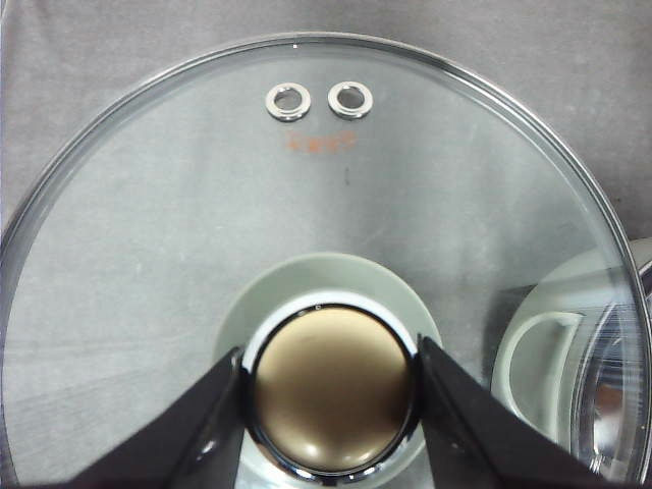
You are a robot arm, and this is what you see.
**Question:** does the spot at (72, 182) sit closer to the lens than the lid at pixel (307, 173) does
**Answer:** yes

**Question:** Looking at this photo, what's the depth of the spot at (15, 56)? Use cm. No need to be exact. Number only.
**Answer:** 42

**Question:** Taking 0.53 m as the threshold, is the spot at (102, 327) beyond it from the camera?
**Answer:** no

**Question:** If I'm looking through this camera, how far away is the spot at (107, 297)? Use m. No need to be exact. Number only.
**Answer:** 0.39

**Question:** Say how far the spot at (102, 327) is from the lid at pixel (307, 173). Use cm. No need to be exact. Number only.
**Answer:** 21

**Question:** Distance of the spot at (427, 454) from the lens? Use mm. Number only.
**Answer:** 101

